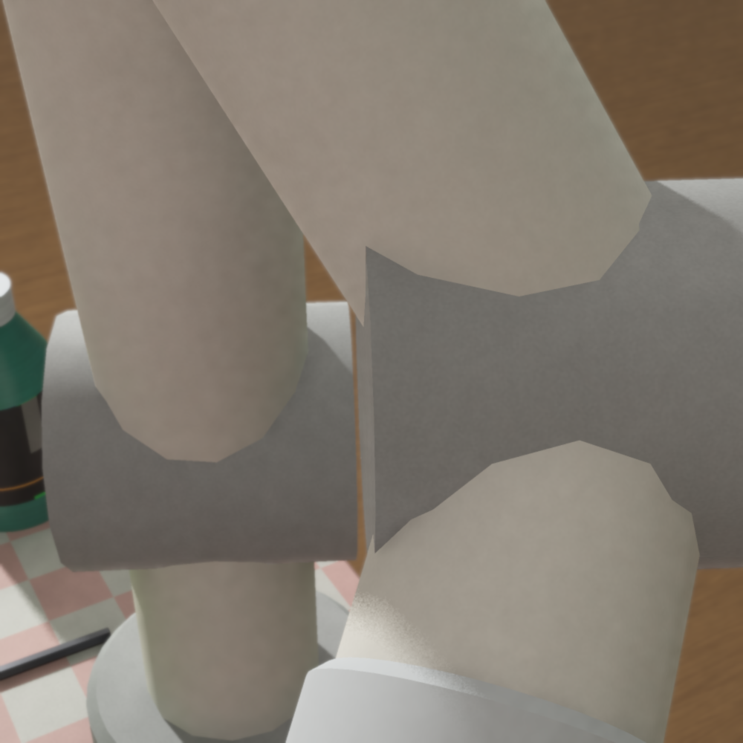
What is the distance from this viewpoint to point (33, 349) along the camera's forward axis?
0.52 m

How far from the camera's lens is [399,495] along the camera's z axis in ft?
0.71

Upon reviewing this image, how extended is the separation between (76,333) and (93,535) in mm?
58

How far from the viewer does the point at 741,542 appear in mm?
231

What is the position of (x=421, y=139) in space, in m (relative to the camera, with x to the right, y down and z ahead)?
(0.008, -0.039, 0.207)

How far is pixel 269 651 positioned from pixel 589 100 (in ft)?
0.77

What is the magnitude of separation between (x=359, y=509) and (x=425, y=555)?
5.510ft

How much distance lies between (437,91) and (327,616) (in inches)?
11.54

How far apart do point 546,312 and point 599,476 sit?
0.03 metres

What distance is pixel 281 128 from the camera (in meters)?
0.21

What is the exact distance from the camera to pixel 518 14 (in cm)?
21.1

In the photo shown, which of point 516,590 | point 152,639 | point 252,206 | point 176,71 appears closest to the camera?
point 516,590

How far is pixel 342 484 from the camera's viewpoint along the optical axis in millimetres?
346

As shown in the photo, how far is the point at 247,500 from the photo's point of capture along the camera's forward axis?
346 millimetres

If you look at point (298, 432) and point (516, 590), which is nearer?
point (516, 590)

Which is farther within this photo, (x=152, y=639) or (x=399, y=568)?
(x=152, y=639)

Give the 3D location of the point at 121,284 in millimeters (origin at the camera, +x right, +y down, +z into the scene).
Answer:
(-59, -21, 293)

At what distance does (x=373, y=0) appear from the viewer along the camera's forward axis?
7.89 inches

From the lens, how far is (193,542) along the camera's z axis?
355 mm

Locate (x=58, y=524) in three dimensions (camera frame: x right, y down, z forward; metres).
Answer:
(-0.088, 0.043, 0.346)

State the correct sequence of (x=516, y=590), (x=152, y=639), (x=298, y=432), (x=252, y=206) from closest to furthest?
(x=516, y=590), (x=252, y=206), (x=298, y=432), (x=152, y=639)

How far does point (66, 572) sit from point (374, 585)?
1.120 ft
